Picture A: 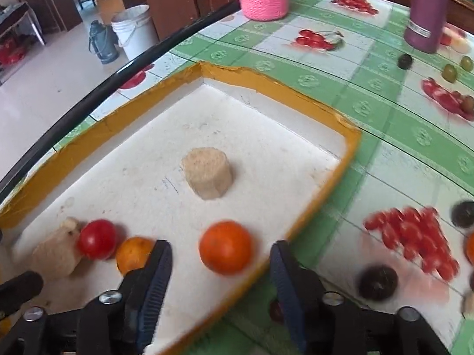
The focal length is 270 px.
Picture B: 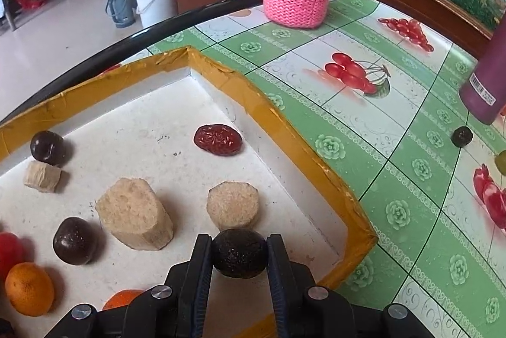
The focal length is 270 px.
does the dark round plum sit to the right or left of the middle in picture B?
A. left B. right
A.
